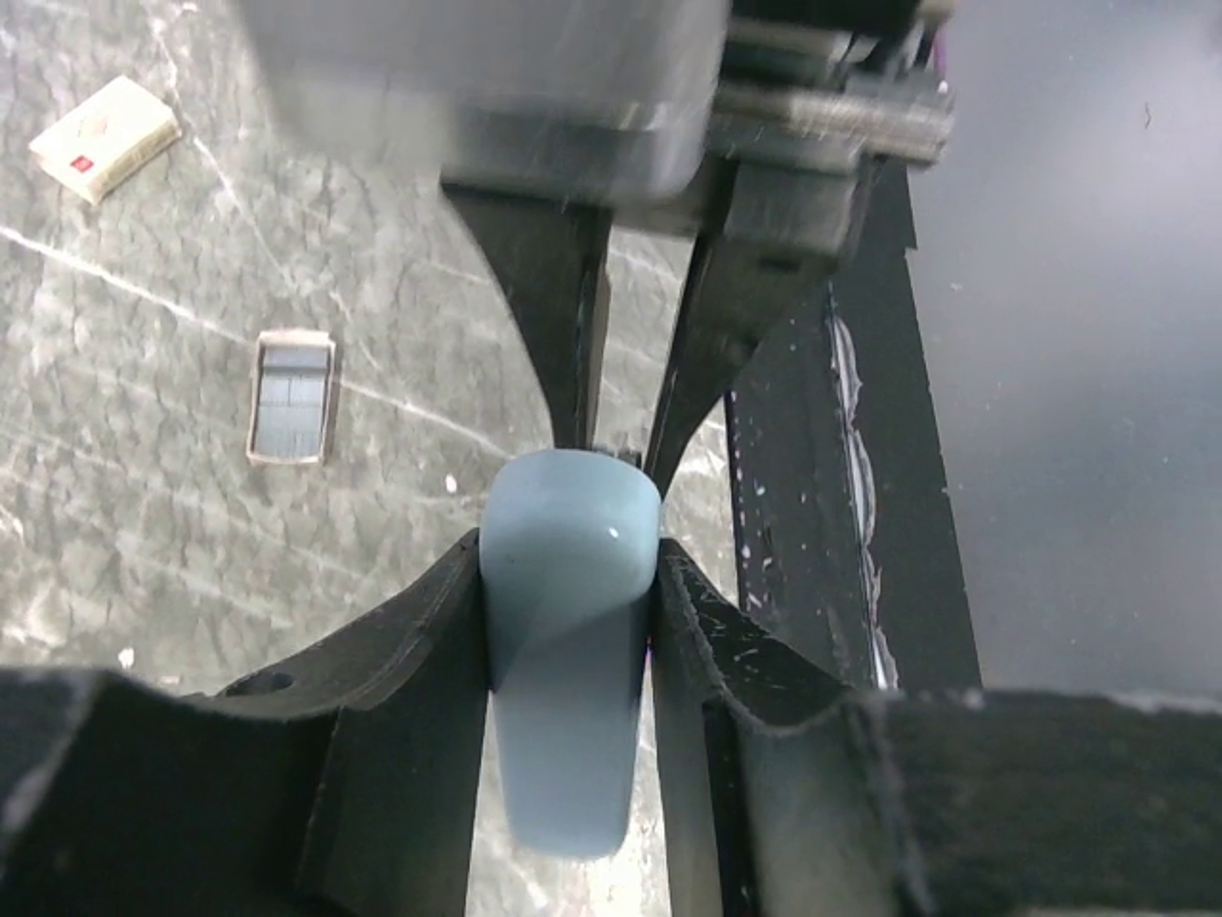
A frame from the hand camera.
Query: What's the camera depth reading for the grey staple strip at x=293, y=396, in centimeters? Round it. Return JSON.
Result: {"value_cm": 33}
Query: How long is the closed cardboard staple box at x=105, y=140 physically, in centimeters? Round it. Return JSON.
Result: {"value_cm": 6}
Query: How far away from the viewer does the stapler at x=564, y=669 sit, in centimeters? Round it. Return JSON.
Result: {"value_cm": 13}
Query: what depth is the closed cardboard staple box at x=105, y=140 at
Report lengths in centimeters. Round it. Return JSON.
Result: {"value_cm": 33}
